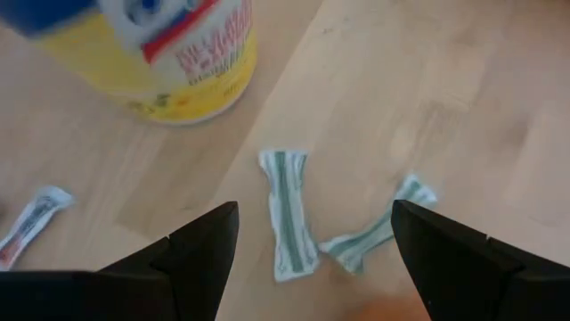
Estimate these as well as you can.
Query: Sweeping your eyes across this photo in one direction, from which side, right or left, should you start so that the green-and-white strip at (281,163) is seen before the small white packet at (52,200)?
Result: right
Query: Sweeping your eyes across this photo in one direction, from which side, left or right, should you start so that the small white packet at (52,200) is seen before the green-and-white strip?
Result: left
